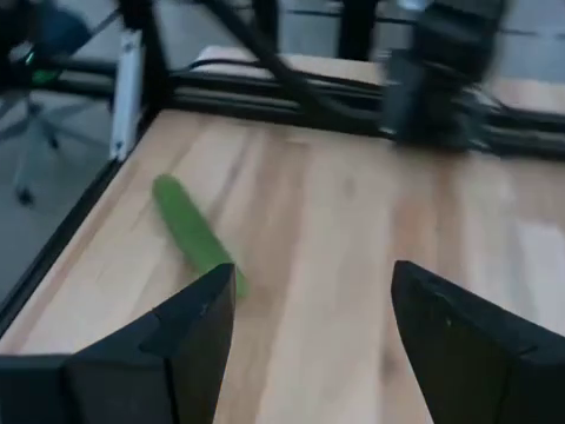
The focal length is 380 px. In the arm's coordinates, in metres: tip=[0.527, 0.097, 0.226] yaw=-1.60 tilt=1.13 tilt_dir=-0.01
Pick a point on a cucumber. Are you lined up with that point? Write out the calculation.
Cucumber: pixel (199, 245)
Spot straight below the gripper: below the picture
Error right in the picture ≈ -0.088 m
Error up in the picture ≈ 0.164 m
Picture right, in the arm's axes = (cos(yaw), sin(yaw)) = (cos(-1.60), sin(-1.60)) = (-0.029, -1.000)
Picture up, in the arm's axes = (-sin(yaw), cos(yaw)) = (1.000, -0.029)
Move = error right · picture right + error up · picture up = -0.088 · (-0.029, -1.000) + 0.164 · (1.000, -0.029) = (0.167, 0.083) m
Goal = tip + move = (0.527, 0.097) + (0.167, 0.083) = (0.694, 0.180) m
Distance to move = √(0.167² + 0.083²) = 0.186 m
Lined up (within 0.02 m)? 0.186 ≥ 0.02, so no
